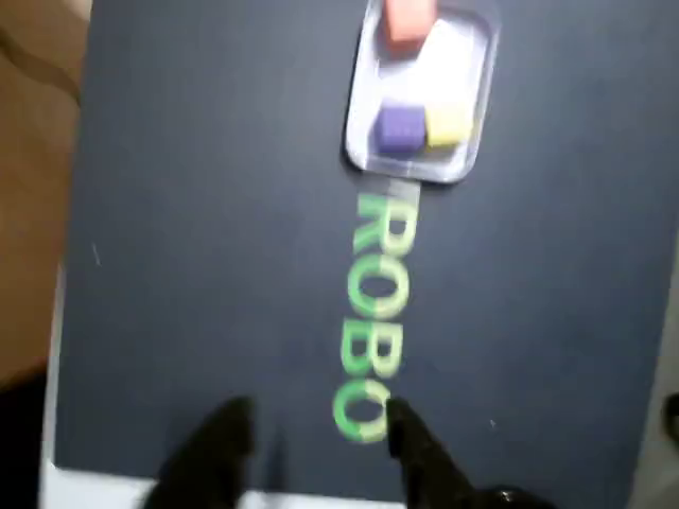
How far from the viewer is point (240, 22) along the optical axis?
0.270 m

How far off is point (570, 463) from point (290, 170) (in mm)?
347

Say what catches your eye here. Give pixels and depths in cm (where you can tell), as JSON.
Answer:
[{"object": "purple block", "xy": [399, 126]}, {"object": "yellow block", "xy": [448, 124]}, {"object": "orange block", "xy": [407, 20]}, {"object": "tray", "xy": [463, 67], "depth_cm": 28.6}]

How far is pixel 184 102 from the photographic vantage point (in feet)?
0.884

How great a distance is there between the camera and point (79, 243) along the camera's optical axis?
0.881 ft

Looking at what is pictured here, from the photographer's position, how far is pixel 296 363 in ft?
0.953

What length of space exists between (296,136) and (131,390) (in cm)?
23.0

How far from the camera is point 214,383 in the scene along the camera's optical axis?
28.5 cm

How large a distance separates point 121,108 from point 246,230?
0.122m

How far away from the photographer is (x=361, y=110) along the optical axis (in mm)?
282

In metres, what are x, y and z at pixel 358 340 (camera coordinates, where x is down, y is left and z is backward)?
(0.065, -0.016, -0.293)

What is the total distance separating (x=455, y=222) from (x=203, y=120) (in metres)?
0.208

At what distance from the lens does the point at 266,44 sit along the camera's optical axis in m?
0.273

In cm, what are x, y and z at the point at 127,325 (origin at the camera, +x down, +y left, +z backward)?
(4.9, 15.7, -27.6)

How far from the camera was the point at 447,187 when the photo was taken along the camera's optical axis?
292mm
